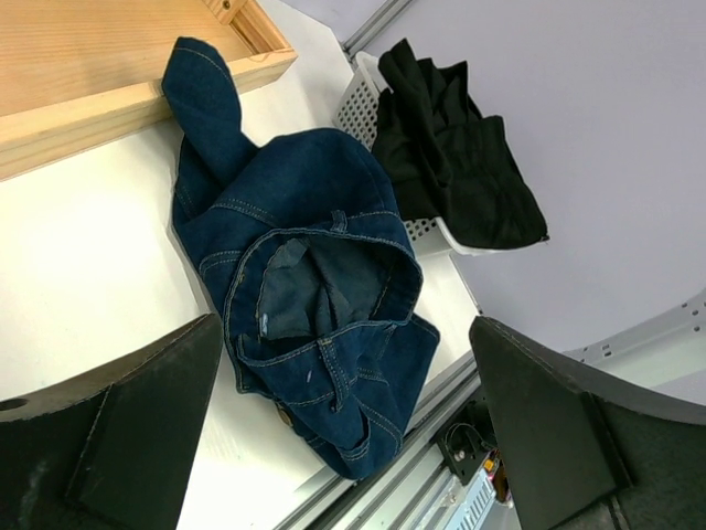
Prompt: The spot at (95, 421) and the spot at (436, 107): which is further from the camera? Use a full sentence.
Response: Of the spot at (95, 421) and the spot at (436, 107), the more remote from the camera is the spot at (436, 107).

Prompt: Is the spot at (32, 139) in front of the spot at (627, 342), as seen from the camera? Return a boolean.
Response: True

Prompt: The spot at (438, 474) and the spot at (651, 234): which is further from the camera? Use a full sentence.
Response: Given the spot at (438, 474) and the spot at (651, 234), the farther one from the lens is the spot at (651, 234).

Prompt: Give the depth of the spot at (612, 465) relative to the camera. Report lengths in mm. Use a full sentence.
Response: The spot at (612, 465) lies at roughly 70 mm from the camera.

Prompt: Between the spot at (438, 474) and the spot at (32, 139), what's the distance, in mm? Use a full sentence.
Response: The Euclidean distance from the spot at (438, 474) to the spot at (32, 139) measures 501 mm.

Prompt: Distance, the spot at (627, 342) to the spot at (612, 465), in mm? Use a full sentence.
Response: The vector from the spot at (627, 342) to the spot at (612, 465) has a length of 459 mm.

